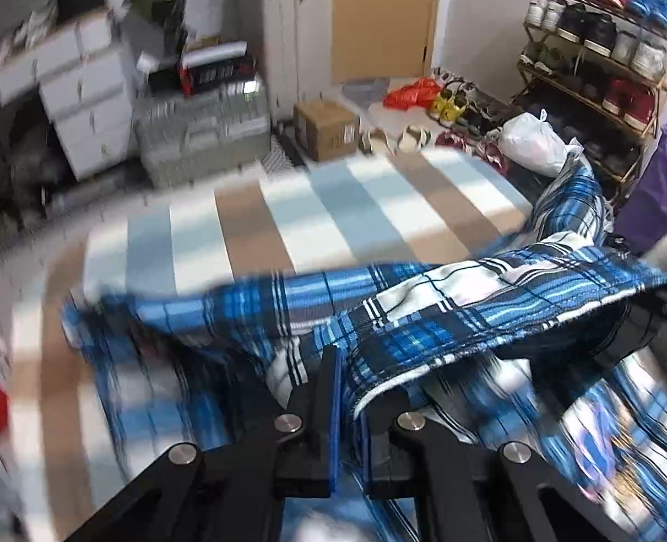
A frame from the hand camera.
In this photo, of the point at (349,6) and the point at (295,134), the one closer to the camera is the point at (295,134).
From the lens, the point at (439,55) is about 1.77 m away.
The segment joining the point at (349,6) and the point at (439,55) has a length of 0.68 m.
